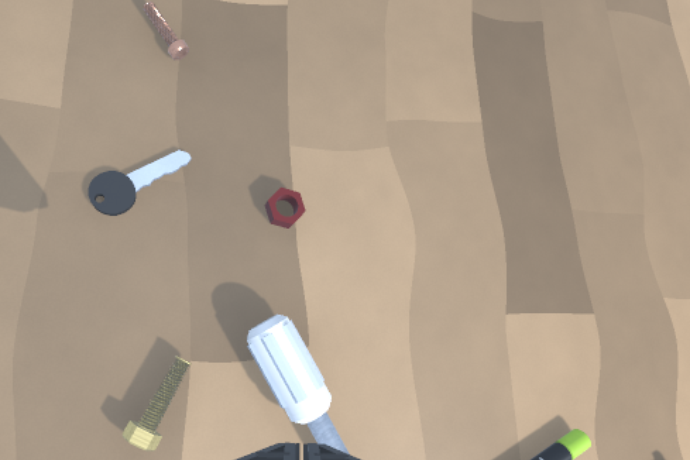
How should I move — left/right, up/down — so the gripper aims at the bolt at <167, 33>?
2.5 inches to the left; 5.9 inches up

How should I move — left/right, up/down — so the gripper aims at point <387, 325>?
1.6 inches to the right; 0.4 inches up

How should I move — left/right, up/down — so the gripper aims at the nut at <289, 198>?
0.2 inches to the left; 2.8 inches up

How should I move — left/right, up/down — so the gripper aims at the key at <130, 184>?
3.0 inches to the left; 3.0 inches up

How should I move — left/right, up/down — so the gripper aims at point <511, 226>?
4.5 inches to the right; 2.3 inches up

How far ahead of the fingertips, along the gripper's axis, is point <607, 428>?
5.0 inches

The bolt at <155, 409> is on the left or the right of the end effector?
Left

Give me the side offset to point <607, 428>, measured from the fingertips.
6.3 inches to the right

